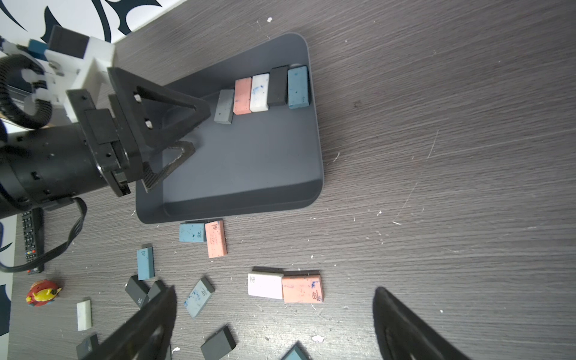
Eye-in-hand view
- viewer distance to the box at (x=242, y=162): 0.281 m
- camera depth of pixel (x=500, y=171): 0.180 m
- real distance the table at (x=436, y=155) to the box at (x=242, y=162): 0.223 m
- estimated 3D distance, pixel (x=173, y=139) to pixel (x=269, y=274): 0.175 m
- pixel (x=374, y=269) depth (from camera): 0.209 m
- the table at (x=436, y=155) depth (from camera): 0.199 m
